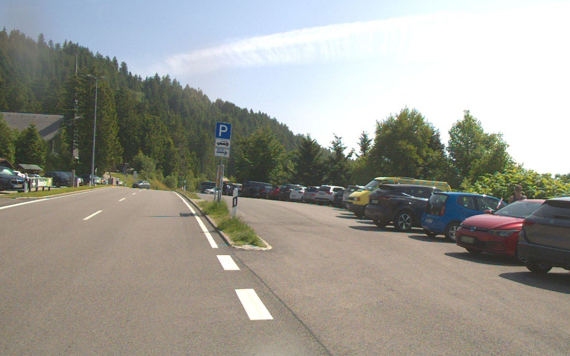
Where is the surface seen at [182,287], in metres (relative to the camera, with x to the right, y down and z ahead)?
(-1.37, 1.39, 6.96)

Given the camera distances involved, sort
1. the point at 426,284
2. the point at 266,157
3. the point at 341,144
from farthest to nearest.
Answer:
the point at 266,157, the point at 341,144, the point at 426,284

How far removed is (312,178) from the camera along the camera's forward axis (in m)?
63.1

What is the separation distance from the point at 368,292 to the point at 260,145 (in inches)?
2579

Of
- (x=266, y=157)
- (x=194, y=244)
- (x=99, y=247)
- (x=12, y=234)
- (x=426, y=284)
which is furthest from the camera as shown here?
(x=266, y=157)

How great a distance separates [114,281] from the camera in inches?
289

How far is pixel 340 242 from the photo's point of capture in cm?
1359

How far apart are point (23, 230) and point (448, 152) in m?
38.2

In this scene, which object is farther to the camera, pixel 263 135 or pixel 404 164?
pixel 263 135

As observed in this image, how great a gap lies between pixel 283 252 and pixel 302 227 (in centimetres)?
671

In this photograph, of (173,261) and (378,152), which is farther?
(378,152)

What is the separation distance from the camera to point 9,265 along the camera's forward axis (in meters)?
8.41

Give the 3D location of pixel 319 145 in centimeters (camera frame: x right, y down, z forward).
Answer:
(424, -379, 6461)

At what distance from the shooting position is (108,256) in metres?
9.46

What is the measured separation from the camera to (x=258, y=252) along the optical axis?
1048 cm

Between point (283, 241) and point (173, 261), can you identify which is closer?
point (173, 261)

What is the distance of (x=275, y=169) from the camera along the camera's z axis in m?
72.1

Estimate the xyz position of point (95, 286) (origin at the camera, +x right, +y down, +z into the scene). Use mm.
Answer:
(-2506, 1367, 6949)

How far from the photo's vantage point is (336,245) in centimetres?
1266

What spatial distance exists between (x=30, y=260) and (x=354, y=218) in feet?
55.4

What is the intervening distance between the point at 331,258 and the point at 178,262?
3.11 meters

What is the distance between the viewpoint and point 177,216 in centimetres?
1866

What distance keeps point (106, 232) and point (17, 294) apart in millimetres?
6549
